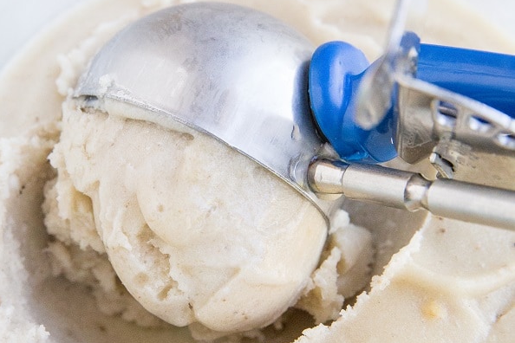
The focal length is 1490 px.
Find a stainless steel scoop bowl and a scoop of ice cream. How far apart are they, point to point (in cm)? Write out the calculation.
Stainless steel scoop bowl: pixel (218, 82), depth ≈ 29.5 cm
Scoop of ice cream: pixel (181, 221), depth ≈ 29.4 cm
Offset in the image plane ≈ 2.8 cm
Depth offset = 29.5 - 29.4 = 0.1 cm
Distance = sqrt(offset in the image plane^2 + depth offset^2) = sqrt(2.8^2 + 0.1^2) = 2.8 cm
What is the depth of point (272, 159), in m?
0.294
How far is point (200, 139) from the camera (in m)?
0.294
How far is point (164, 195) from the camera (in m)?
0.295
